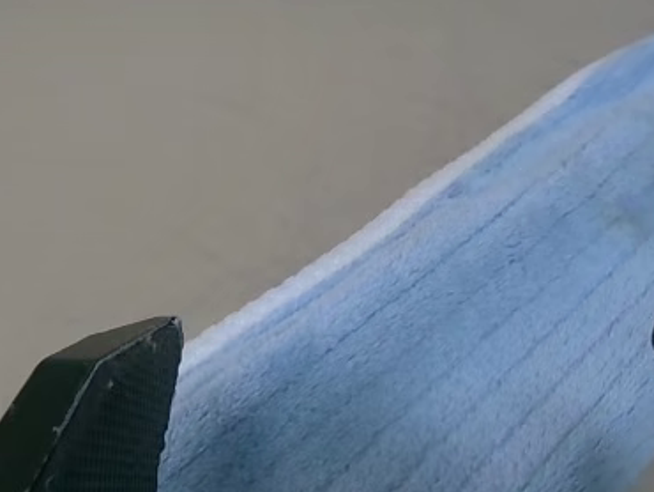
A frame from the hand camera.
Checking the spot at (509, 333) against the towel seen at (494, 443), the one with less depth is the towel seen at (494, 443).
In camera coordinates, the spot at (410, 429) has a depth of 5.2 inches.
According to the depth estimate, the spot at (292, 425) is 5.2 inches from the camera.
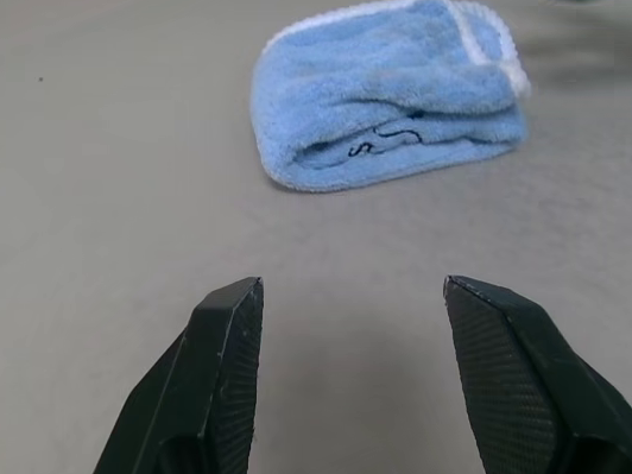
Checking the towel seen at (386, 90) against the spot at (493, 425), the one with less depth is the spot at (493, 425).
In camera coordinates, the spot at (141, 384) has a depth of 2.6 inches.
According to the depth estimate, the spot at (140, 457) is 2.2 inches from the camera.
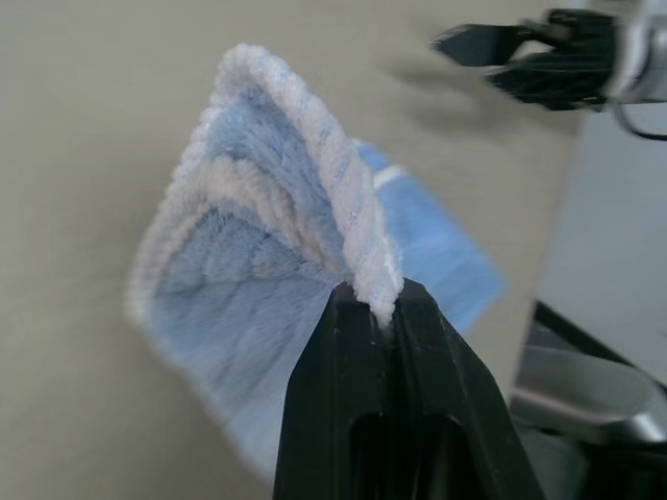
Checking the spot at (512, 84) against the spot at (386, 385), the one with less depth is the spot at (386, 385).
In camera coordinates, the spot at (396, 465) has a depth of 2.5 inches.
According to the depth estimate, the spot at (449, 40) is 11.6 inches from the camera.
